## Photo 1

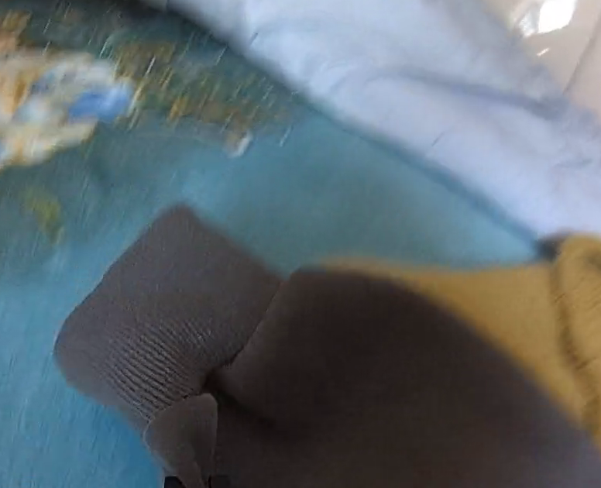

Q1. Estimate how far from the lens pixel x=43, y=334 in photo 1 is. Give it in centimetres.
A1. 17.7 cm

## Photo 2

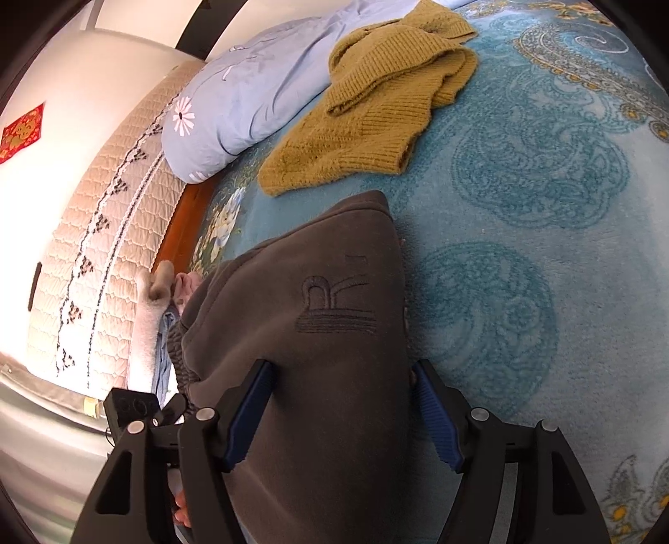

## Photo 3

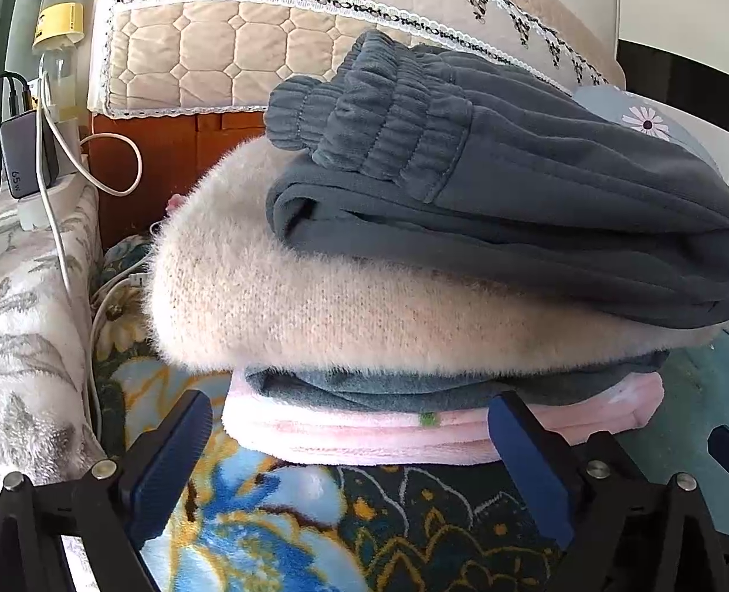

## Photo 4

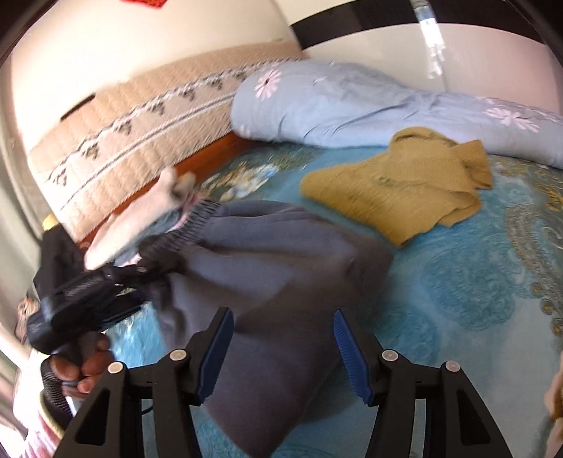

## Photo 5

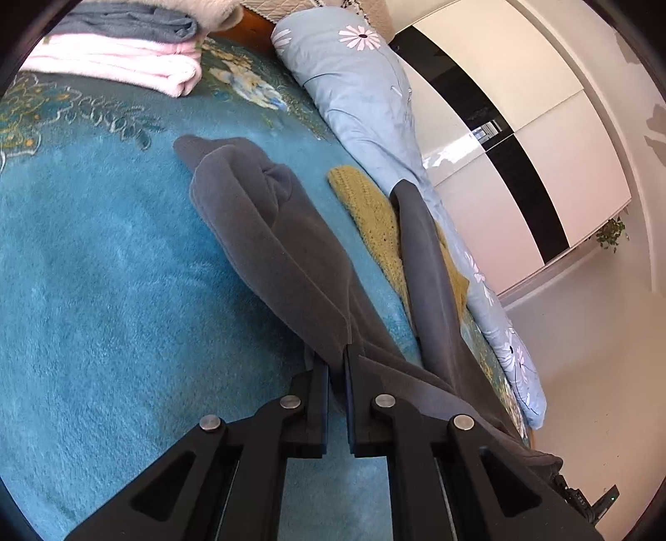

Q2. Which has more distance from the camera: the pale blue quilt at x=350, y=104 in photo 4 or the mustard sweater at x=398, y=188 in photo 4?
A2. the pale blue quilt

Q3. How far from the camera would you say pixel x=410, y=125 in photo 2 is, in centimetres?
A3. 17.0 cm

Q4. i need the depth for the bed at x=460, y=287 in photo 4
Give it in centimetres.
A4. 17.0 cm

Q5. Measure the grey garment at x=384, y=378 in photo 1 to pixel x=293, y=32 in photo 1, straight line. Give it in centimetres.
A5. 39.3 cm

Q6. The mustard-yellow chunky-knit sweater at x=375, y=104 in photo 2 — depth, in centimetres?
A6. 19.3 cm

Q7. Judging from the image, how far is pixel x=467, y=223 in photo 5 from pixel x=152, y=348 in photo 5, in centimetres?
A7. 194.8 cm

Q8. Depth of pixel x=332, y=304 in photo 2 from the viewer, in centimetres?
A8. 11.8 cm

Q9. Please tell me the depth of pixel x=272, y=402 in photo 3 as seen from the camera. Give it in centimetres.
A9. 15.7 cm

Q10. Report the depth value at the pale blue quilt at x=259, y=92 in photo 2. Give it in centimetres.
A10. 47.4 cm

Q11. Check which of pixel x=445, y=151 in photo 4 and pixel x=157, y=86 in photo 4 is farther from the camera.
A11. pixel x=157, y=86 in photo 4

